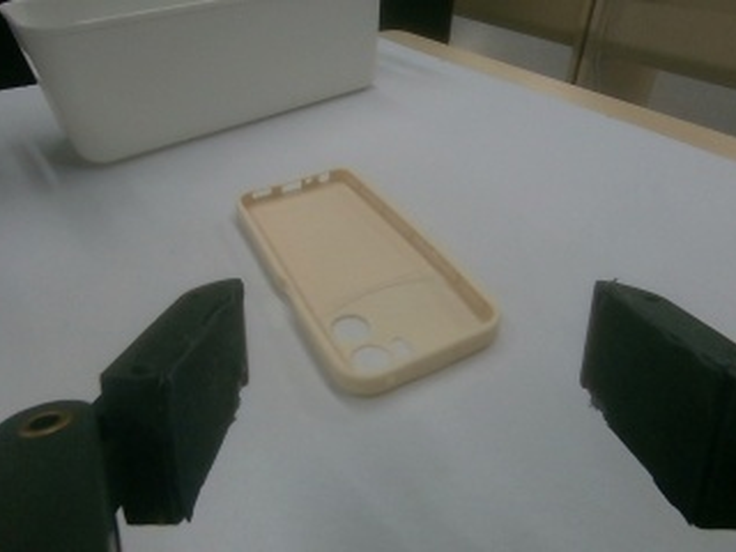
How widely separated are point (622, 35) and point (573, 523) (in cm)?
143.3

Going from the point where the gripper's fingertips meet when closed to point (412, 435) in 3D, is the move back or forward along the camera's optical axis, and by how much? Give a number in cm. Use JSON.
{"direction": "forward", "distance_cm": 8.0}

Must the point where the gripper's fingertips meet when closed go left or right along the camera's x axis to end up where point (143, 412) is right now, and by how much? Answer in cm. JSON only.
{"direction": "left", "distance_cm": 3.9}

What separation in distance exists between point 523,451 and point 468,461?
0.022 metres

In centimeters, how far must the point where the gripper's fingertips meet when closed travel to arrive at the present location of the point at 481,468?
9.8

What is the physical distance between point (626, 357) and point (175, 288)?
0.226m

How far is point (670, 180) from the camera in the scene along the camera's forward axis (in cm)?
33.0

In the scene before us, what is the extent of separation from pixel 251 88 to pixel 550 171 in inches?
9.16

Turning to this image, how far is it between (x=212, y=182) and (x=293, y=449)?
210 millimetres

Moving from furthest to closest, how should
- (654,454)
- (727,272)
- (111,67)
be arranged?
1. (111,67)
2. (727,272)
3. (654,454)

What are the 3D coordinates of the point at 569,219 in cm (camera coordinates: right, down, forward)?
(12.1, -3.4, 29.8)

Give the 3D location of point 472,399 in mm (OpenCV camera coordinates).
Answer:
(43, 50, 205)

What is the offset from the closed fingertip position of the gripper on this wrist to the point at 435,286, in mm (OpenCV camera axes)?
(26, -3, 144)

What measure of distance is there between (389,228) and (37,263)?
0.647ft

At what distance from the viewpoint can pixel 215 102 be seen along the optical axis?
1.232ft

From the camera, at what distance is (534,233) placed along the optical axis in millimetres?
289

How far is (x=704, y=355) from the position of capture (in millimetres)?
68

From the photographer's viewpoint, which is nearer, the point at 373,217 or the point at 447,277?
the point at 447,277

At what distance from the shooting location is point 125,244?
0.939 feet

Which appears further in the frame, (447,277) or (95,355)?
(447,277)

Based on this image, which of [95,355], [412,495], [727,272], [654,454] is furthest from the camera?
[727,272]

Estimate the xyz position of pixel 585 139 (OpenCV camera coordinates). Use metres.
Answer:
(0.165, -0.104, 0.378)

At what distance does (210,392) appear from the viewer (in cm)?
8.0

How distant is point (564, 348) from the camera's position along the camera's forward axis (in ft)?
0.735

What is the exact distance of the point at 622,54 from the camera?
128.8 centimetres

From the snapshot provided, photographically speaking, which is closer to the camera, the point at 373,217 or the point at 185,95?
the point at 373,217

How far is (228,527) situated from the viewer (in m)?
0.167
